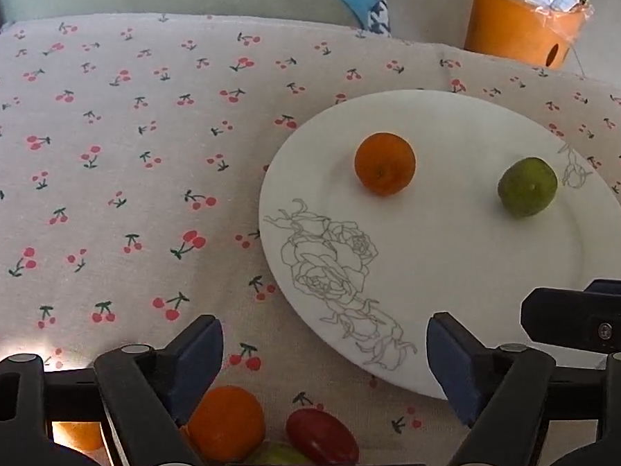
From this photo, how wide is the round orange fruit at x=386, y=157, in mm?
32mm
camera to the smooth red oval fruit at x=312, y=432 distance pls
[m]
0.179m
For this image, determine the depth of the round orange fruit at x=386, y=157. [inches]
10.7in
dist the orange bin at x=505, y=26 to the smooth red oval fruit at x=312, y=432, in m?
0.712m
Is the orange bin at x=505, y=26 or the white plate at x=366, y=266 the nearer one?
The white plate
